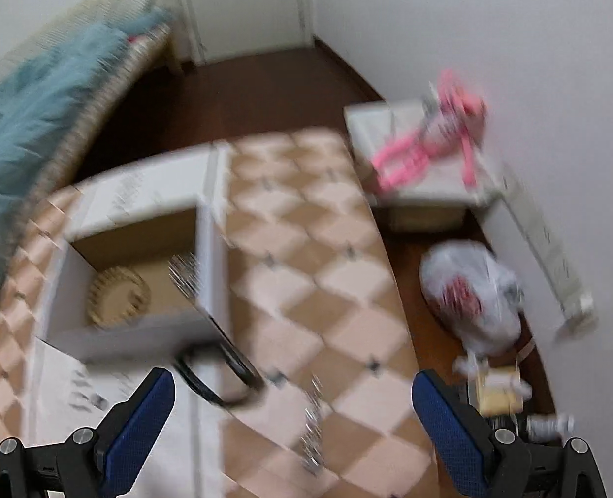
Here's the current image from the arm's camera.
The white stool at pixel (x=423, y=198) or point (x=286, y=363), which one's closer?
point (x=286, y=363)
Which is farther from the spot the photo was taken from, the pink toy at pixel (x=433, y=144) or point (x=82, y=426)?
the pink toy at pixel (x=433, y=144)
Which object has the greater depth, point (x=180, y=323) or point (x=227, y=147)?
point (x=227, y=147)
